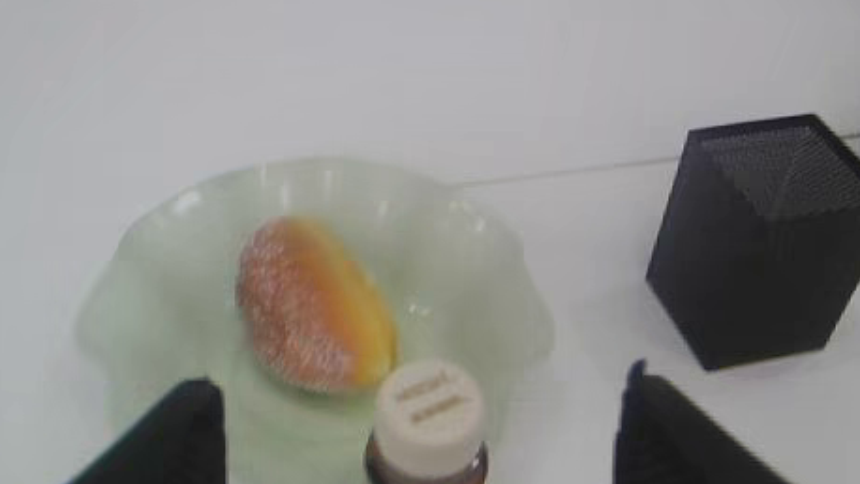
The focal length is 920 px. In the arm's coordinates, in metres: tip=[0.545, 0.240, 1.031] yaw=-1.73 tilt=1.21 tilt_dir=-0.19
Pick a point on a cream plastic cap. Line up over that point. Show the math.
Cream plastic cap: at (430, 409)
Going straight down, the gripper lands: below the image
Error right in the image ≈ 0.012 m
Error up in the image ≈ 0.085 m
Image right, in the arm's axes = (cos(yaw), sin(yaw)) = (cos(-1.73), sin(-1.73)) = (-0.159, -0.987)
Image up, in the arm's axes = (-sin(yaw), cos(yaw)) = (0.987, -0.159)
Move = error right × image right + error up × image up = 0.012 × (-0.159, -0.987) + 0.085 × (0.987, -0.159) = (0.082, -0.025) m
New position = tip + move = (0.545, 0.240) + (0.082, -0.025) = (0.627, 0.215) m
Length of the move = √(0.082² + (-0.025)²) = 0.086 m
Lined up before the move (within 0.02 m)? 0.086 ≥ 0.02, so no
